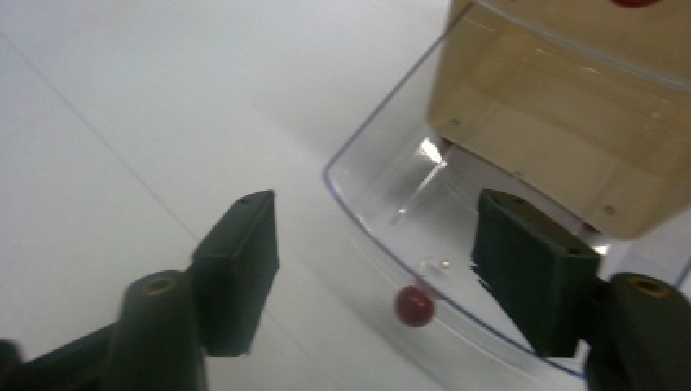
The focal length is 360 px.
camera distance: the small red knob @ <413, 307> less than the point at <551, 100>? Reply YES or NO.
YES.
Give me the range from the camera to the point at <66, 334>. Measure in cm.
18.4 cm.
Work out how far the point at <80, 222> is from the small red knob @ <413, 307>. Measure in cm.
20.8 cm.
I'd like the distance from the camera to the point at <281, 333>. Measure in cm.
17.8 cm.
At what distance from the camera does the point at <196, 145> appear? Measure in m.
0.245 m.
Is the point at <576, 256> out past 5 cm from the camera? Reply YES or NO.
YES.
